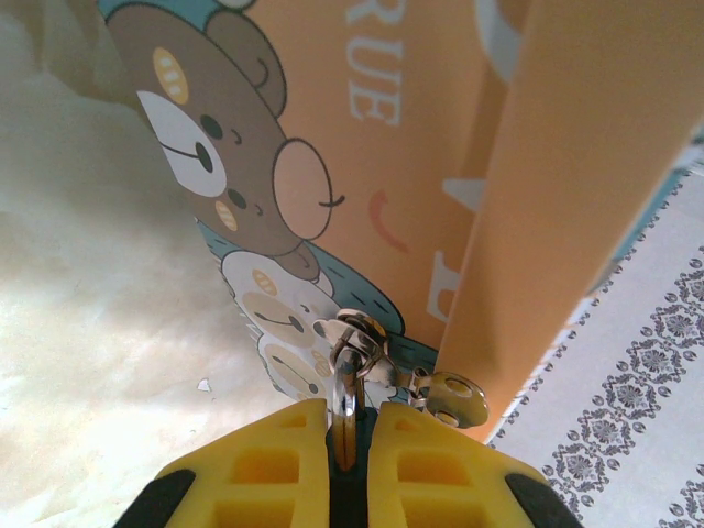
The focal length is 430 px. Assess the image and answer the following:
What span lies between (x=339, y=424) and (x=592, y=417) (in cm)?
64.9

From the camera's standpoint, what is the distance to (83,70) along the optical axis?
0.284 feet

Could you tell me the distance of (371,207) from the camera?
6.6 cm

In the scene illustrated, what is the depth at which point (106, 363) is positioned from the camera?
133 mm

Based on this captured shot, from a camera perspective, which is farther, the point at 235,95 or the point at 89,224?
the point at 89,224

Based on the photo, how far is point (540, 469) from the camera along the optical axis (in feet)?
1.962

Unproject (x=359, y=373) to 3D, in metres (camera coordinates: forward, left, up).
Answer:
(0.083, -0.003, -0.020)

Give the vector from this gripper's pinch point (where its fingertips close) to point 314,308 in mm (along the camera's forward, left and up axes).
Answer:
(7, 8, 25)

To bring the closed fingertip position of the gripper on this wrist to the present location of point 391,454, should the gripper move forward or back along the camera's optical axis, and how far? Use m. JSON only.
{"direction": "back", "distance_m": 0.024}

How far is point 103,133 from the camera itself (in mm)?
96

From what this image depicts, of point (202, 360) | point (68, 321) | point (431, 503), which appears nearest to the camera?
point (431, 503)

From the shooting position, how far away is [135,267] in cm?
12.2

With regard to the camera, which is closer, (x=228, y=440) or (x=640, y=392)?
(x=228, y=440)

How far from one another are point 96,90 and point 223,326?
0.321 ft

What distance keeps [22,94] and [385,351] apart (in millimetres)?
87

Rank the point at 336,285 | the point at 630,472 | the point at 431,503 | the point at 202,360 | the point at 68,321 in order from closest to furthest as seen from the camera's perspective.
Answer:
the point at 431,503, the point at 336,285, the point at 68,321, the point at 202,360, the point at 630,472

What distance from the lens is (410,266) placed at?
70 millimetres

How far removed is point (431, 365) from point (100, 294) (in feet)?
0.299

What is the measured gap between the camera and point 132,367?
0.143 meters

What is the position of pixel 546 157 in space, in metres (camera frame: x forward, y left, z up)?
(0.046, -0.022, 0.012)

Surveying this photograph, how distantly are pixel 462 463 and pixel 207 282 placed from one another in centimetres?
10.7

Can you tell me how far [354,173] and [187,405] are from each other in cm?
15.0

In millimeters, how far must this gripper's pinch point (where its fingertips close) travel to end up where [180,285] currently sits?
76

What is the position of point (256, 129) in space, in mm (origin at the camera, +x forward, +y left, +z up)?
(69, 14, 22)

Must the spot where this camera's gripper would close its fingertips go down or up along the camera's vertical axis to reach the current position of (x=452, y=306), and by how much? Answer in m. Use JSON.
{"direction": "up", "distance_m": 0.028}

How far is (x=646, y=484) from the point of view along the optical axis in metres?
0.553
